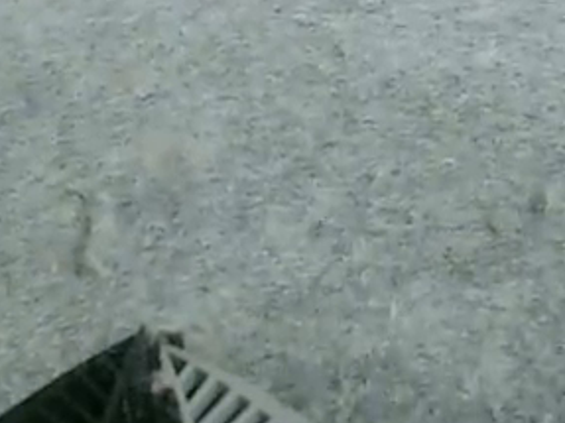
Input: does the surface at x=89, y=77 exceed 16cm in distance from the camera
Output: yep
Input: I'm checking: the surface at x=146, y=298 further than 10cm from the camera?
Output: yep
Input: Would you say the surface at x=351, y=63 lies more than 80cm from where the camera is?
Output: nope
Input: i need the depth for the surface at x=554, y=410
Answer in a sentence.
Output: That's 23.5cm.
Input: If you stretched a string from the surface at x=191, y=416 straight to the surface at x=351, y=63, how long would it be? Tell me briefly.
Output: roughly 27.0cm
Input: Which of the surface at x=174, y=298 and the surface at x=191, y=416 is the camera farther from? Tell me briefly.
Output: Probably the surface at x=174, y=298.
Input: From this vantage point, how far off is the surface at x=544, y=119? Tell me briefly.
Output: 32.6cm, roughly.
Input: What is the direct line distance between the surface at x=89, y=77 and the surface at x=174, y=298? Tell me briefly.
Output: Approximately 14.3cm.
